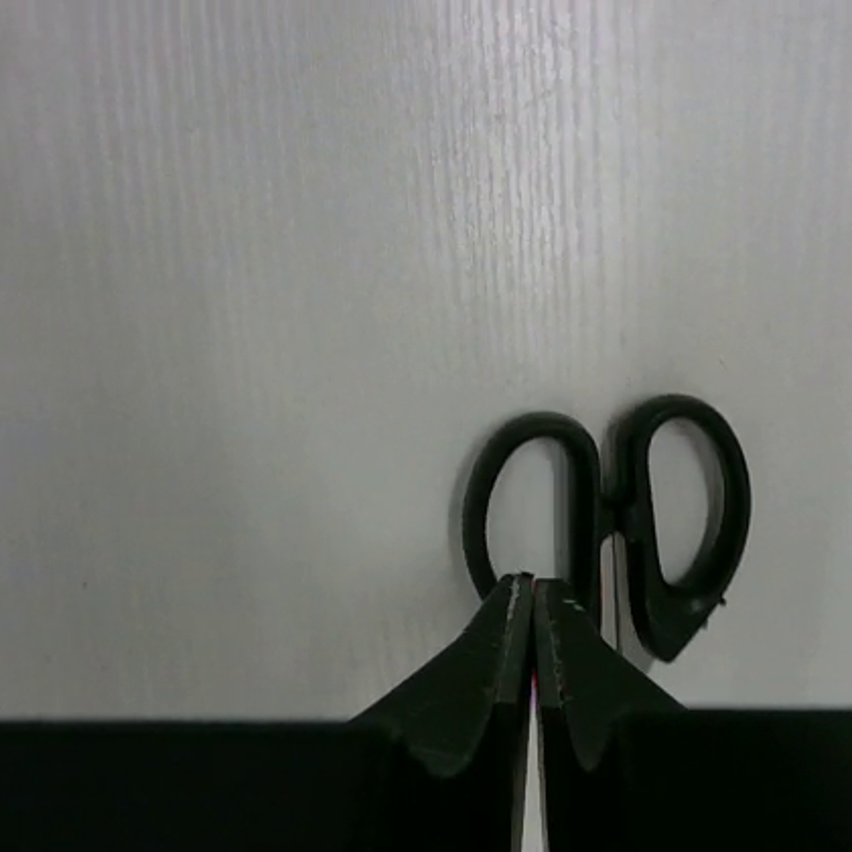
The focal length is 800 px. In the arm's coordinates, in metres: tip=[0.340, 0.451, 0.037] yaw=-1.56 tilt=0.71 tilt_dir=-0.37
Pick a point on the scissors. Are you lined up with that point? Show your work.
Scissors: pixel (670, 611)
Where the gripper would land if it went straight down: (497, 555)
Offset right in the picture ≈ 0.039 m
Offset up in the picture ≈ -0.016 m
Picture right, in the arm's axes = (cos(yaw), sin(yaw)) = (cos(-1.56), sin(-1.56)) = (0.011, -1.000)
Picture up, in the arm's axes = (-sin(yaw), cos(yaw)) = (1.000, 0.011)
Move = offset right × picture right + offset up × picture up = 0.039 × (0.011, -1.000) + (-0.016) × (1.000, 0.011) = (-0.016, -0.039) m
Target = tip + move = (0.340, 0.451) + (-0.016, -0.039) = (0.324, 0.412) m
Length of the move = √((-0.016)² + (-0.039)²) = 0.042 m
Lined up (within 0.02 m)? 0.042 ≥ 0.02, so no
